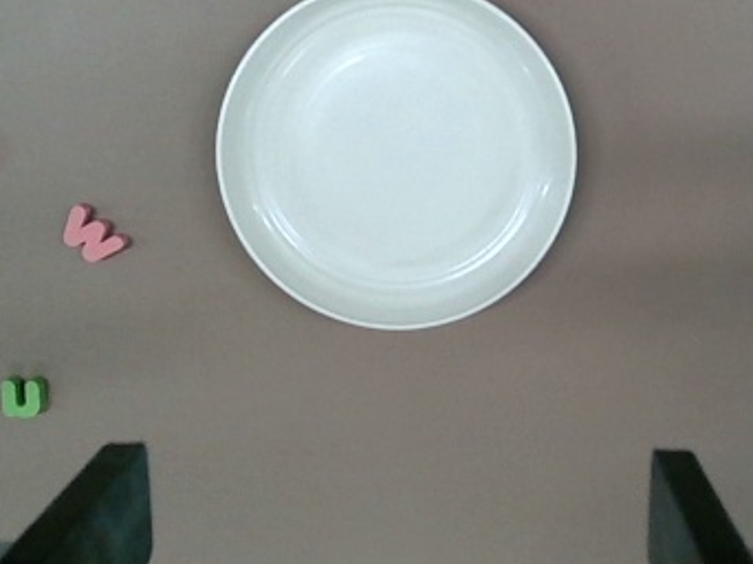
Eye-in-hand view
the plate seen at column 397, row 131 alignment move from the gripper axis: 2.4 cm to the left / 3.7 cm up.
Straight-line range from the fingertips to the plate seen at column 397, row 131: 33.4 cm.
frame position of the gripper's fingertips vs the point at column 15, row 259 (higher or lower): Lower.
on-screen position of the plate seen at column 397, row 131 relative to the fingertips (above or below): Above.
